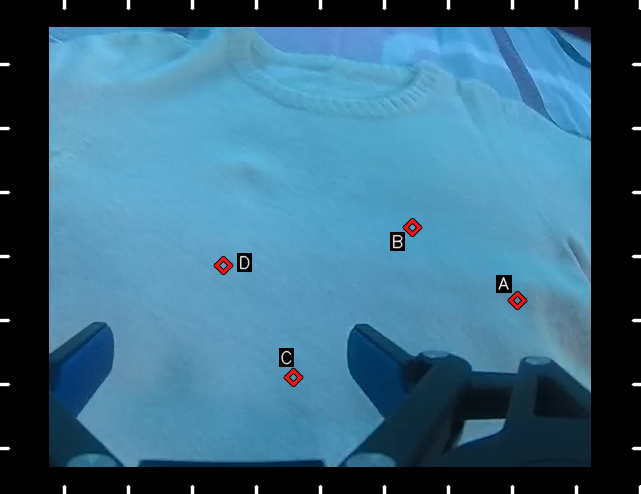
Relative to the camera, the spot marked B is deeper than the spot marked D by 4.0 centimeters.
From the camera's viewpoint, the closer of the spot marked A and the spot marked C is the spot marked C.
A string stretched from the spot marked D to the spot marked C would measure 6.9 centimeters.
